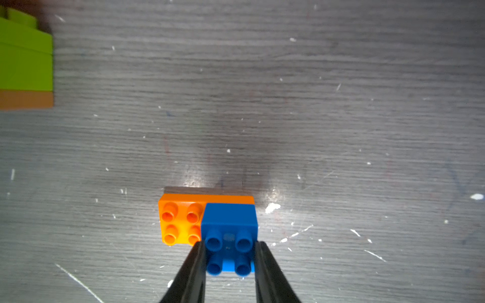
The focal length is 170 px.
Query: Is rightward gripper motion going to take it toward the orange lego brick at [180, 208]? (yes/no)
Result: no
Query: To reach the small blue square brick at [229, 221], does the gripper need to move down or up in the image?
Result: up
